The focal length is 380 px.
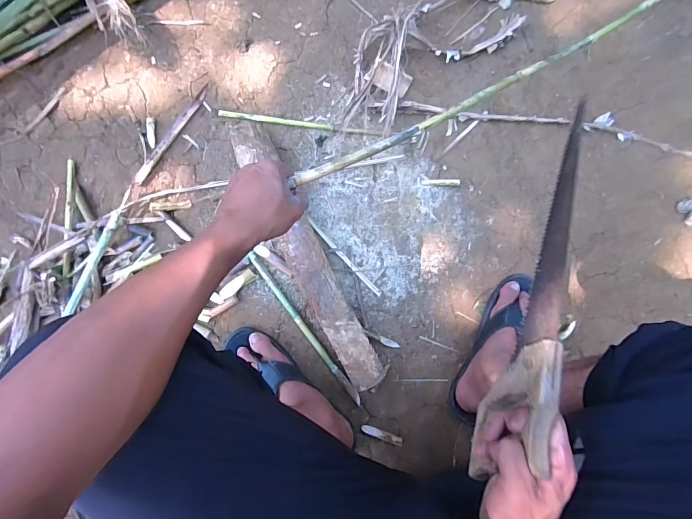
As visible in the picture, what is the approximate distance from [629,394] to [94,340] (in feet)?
1.559

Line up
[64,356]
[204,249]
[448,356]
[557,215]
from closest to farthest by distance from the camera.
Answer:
[64,356] → [204,249] → [557,215] → [448,356]

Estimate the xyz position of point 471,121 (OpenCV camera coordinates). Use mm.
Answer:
(243, -268, 730)

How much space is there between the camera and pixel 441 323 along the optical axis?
0.701m

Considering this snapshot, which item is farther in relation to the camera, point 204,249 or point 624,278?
point 624,278

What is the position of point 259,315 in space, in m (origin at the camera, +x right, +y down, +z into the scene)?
(-0.156, 0.101, 0.679)

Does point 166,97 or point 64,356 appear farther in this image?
point 166,97

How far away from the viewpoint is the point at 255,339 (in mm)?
641

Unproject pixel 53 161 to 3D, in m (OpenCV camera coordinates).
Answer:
(-0.525, -0.175, 0.675)

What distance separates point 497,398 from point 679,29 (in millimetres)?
904

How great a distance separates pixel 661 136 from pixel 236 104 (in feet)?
2.759

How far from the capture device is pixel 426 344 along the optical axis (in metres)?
0.696

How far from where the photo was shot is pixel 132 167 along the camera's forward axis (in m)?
0.689

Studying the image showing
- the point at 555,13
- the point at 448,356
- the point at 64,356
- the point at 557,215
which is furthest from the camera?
the point at 555,13

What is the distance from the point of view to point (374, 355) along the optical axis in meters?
0.648

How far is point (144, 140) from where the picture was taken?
0.687 metres

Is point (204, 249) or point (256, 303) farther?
point (256, 303)

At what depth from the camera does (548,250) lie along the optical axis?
0.392 metres

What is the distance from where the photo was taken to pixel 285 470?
0.409 m

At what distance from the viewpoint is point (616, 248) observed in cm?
73.4

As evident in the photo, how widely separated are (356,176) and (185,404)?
501 mm

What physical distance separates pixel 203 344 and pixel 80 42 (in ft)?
2.248

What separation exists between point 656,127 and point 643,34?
20.1 centimetres
